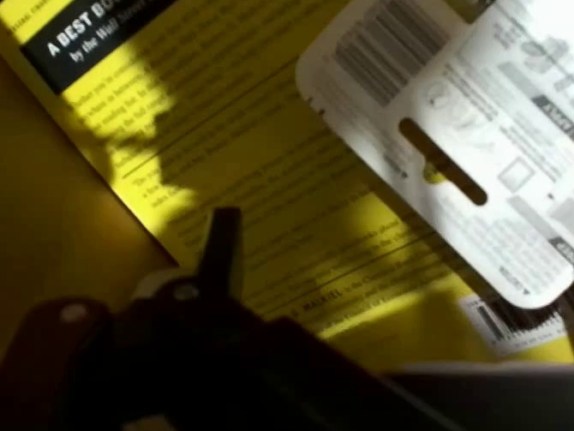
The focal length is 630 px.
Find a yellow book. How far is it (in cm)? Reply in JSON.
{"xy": [155, 29], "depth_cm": 19.8}
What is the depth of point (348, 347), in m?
0.231
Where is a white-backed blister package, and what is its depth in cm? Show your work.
Location: (399, 65)
Opposite edges: (406, 200), (555, 48)
Size in pixels = √((555 - 406)² + (200 - 48)²) = 213 px
True size ≈ 6.2 cm
Distance = focal length · true size / size in pixels = 630 · 6.2 / 213 = 18.3 cm
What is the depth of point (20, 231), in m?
0.172
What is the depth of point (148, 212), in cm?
22.3
